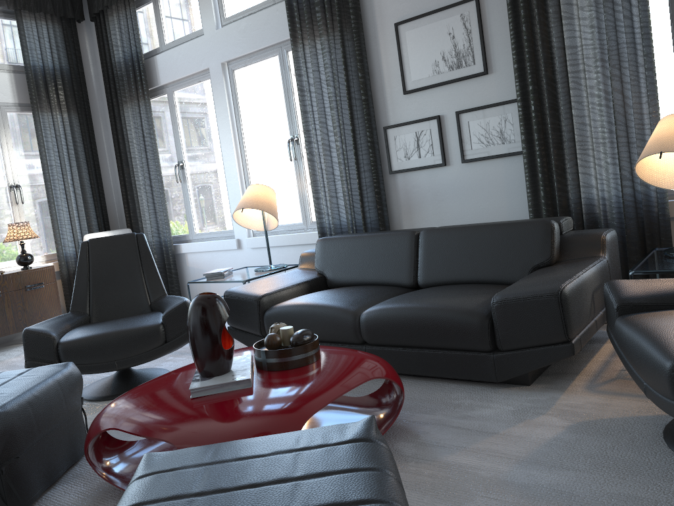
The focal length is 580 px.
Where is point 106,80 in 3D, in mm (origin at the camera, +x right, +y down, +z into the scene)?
(-2238, -1447, 5675)

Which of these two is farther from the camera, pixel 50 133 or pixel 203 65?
pixel 50 133

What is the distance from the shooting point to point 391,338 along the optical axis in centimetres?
261

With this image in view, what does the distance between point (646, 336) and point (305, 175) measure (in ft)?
10.3

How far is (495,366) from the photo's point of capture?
7.68 ft

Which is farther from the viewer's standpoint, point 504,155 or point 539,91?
point 504,155

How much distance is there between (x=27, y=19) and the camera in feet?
17.3

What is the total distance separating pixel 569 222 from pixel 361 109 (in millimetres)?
1697

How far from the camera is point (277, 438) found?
1.31 meters

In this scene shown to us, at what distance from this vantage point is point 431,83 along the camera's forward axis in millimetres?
3731

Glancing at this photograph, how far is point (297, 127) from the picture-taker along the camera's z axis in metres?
4.51

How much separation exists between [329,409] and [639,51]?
2.34 meters

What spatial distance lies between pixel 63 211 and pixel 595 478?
200 inches

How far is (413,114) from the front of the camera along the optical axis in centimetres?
385

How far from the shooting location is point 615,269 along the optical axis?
272 cm

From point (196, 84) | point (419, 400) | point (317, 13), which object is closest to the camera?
point (419, 400)

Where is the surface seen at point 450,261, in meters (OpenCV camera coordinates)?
(0.59, 0.16, 3.03)

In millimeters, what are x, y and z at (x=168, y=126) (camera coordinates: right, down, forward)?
(-1580, -971, 5480)

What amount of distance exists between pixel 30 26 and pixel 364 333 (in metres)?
4.54

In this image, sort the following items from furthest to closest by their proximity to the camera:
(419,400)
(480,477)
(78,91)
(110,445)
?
(78,91)
(419,400)
(110,445)
(480,477)

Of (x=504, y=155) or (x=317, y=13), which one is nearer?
(x=504, y=155)

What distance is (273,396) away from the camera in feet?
5.89

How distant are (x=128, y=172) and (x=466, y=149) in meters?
3.51
